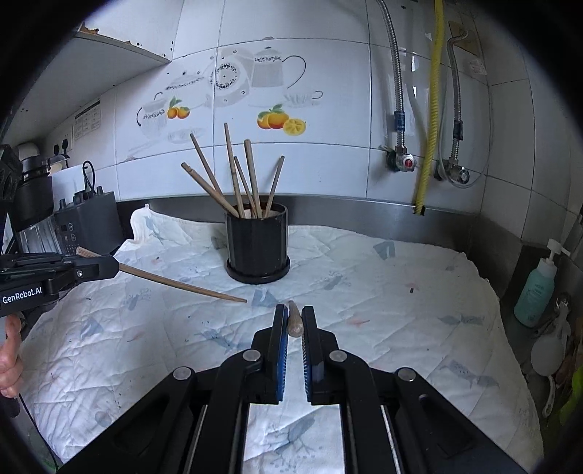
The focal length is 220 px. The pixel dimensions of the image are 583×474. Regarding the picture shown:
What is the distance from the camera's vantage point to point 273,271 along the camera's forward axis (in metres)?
0.367

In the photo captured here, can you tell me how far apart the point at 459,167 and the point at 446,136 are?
8.3 centimetres

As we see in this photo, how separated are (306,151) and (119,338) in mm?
463

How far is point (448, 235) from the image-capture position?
43.5cm

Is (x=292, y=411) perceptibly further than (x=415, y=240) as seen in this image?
No

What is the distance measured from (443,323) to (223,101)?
0.578 meters

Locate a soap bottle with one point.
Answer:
(537,292)

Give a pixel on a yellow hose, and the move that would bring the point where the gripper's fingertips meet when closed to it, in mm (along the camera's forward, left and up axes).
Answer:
(433,109), offset (181, -277, 318)

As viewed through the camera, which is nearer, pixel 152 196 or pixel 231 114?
pixel 231 114

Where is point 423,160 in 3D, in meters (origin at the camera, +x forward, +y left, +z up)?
(0.399, -0.285, 0.199)

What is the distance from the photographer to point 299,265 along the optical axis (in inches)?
16.38

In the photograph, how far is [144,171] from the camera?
462 mm

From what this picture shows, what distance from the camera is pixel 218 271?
38.9cm

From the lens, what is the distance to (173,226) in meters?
0.478

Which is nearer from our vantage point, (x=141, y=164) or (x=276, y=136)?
(x=276, y=136)

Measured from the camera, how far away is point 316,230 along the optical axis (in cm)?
45.6

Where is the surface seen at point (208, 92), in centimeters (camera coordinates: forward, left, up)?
(37.4, 18.4, 35.2)

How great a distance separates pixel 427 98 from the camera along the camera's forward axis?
1.100 ft

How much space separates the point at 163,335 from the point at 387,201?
47.1 centimetres
